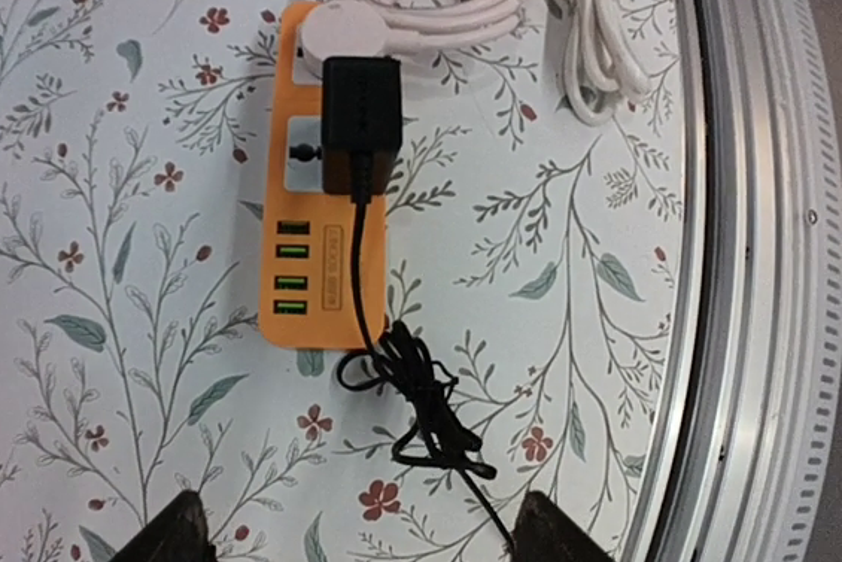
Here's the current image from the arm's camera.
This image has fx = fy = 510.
The black adapter at x=362, y=121: how long?
A: 89 millimetres
B: 165 millimetres
C: 48 millimetres
D: 304 millimetres
C
Of the black adapter at x=362, y=121 and the orange power strip, which has the smaller depth?
A: the black adapter
B: the orange power strip
A
how wide would u say the black adapter at x=362, y=121 is
A: 6 millimetres
B: 25 millimetres
C: 12 millimetres
D: 52 millimetres
B
